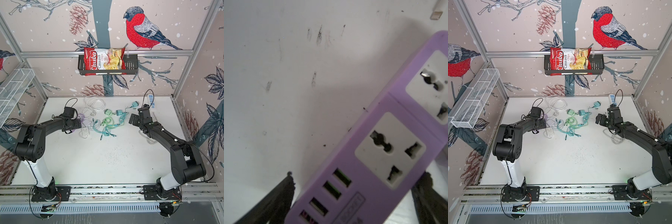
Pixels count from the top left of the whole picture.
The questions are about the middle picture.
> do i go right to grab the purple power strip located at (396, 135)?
Yep.
